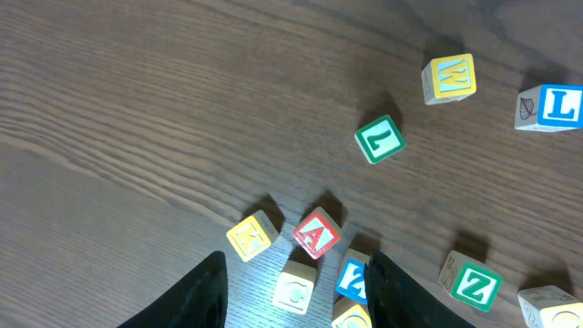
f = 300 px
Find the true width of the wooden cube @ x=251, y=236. 38 millimetres.
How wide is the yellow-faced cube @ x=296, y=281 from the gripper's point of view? 29 millimetres.
